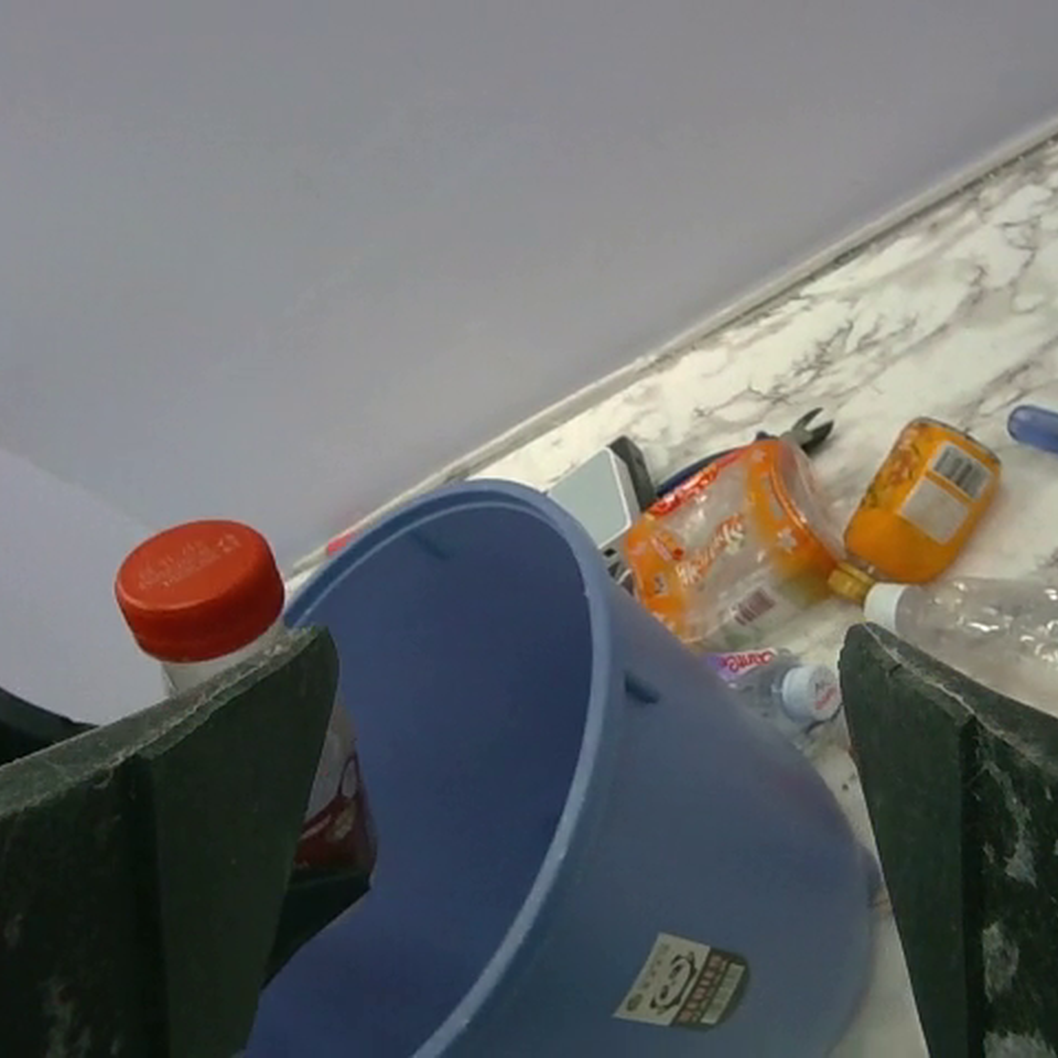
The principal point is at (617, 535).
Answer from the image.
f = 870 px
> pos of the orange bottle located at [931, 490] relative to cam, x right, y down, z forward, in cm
(17.9, -2.6, 49.1)
